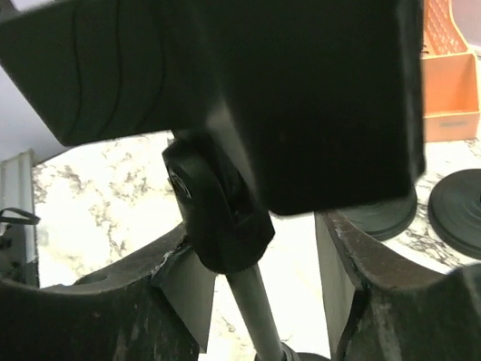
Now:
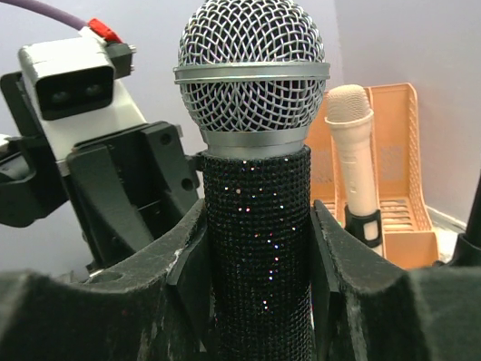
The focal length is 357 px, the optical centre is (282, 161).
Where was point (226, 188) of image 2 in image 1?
moved
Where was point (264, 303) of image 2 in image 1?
moved
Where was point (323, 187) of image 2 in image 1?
hidden
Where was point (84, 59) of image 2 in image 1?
out of view
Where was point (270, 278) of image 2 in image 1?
moved
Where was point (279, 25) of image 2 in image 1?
out of view
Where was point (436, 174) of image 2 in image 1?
out of view
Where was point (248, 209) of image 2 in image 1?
moved
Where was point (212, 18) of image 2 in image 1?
out of view
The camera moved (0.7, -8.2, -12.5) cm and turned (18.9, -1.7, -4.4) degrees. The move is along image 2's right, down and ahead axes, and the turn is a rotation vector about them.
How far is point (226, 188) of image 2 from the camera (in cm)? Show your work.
Match in image 1: it moved, so can't triangulate
Depth ≈ 10.8 cm
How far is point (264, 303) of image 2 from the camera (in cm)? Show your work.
Match in image 1: it moved, so can't triangulate
Depth ≈ 11.1 cm
